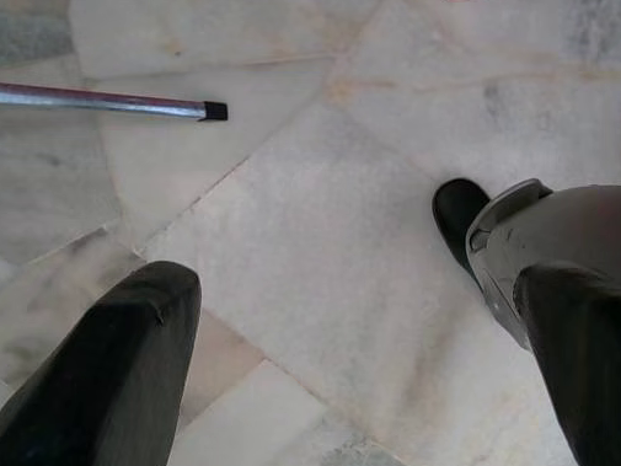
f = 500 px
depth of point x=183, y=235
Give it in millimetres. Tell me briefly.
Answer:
The z-distance from the camera to point x=183, y=235 is 660 millimetres.
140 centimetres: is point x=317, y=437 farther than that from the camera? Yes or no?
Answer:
no
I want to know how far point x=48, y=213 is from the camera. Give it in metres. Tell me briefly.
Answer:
The distance from the camera to point x=48, y=213 is 0.692 metres.
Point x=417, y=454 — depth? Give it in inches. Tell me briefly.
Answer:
Seen from the camera, point x=417, y=454 lies at a depth of 24.9 inches.
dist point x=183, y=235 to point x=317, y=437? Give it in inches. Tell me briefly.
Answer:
The estimated distance from point x=317, y=437 to point x=183, y=235 is 12.7 inches.
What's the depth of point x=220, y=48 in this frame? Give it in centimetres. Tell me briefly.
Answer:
Point x=220, y=48 has a depth from the camera of 62.5 centimetres.
